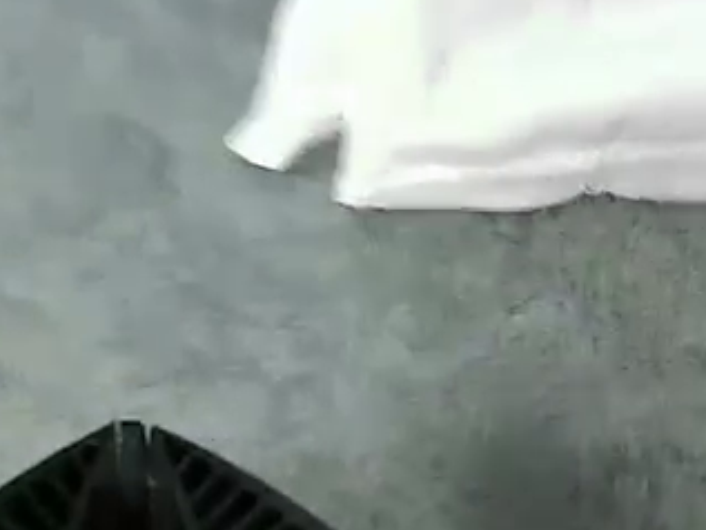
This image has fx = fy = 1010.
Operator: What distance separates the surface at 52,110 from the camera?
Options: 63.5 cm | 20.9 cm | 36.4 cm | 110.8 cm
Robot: 20.9 cm
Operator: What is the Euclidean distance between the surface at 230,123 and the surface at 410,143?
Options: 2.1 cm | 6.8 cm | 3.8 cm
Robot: 3.8 cm
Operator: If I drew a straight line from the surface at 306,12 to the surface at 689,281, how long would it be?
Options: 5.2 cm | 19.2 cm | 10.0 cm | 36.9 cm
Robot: 10.0 cm
